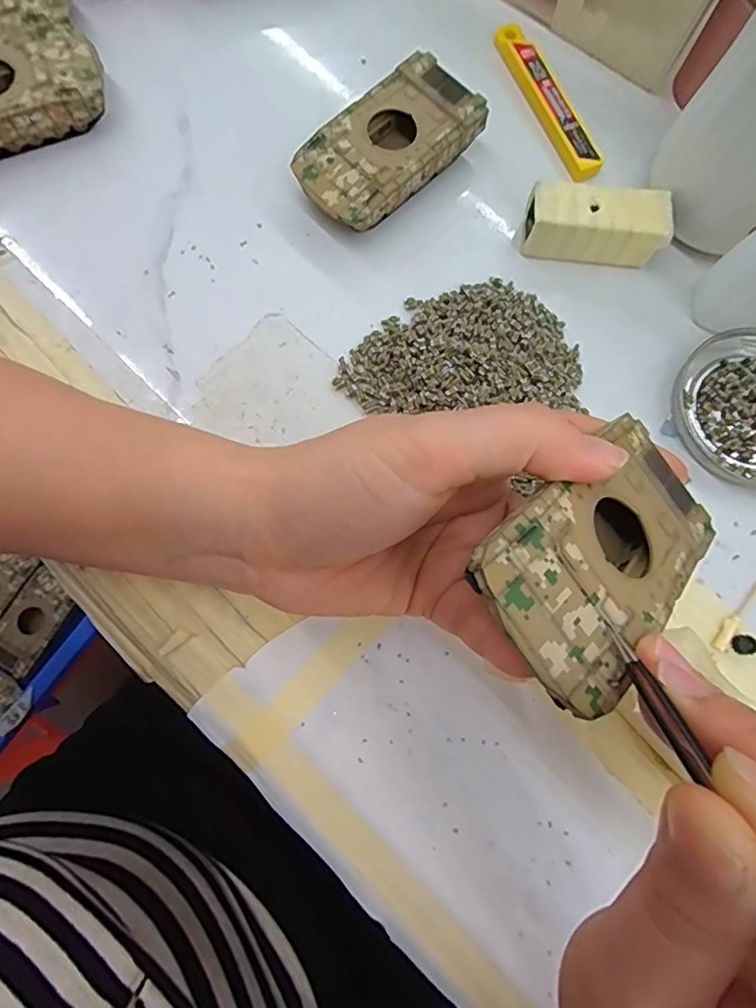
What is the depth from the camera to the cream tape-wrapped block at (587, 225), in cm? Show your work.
Opposite edges: (523, 221), (673, 233)
Real size across the view ≈ 7.6 cm
Apparent size = √((673 - 523)² + (233 - 221)²) = 150 px
Focal length ≈ 530 px
Distance = focal length × real size / apparent size = 530 × 7.6 / 150 = 26.9 cm
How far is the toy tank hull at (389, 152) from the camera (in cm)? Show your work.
Opposite edges: (313, 203), (461, 83)
Real size across the view ≈ 9.8 cm
Apparent size = √((461 - 313)² + (203 - 83)²) = 191 px
Distance = focal length × real size / apparent size = 530 × 9.8 / 191 = 27.2 cm
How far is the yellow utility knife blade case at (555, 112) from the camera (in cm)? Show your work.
Opposite edges: (502, 25), (592, 178)
Real size across the view ≈ 9.7 cm
Apparent size = √((592 - 502)² + (178 - 25)²) = 178 px
Distance = focal length × real size / apparent size = 530 × 9.7 / 178 = 28.9 cm
